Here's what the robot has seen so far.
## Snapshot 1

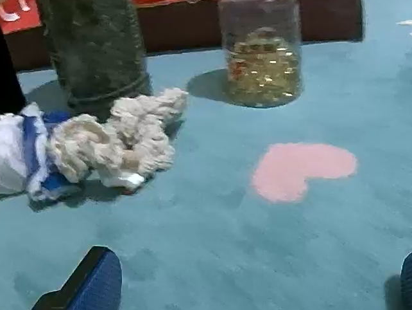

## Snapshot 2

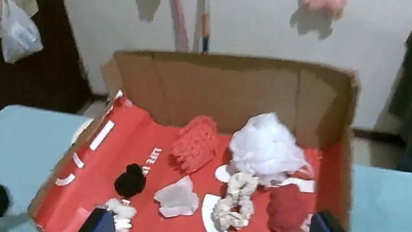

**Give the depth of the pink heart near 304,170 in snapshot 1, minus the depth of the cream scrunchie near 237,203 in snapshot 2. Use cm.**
-17.9 cm

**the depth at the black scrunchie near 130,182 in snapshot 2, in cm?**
37.2 cm

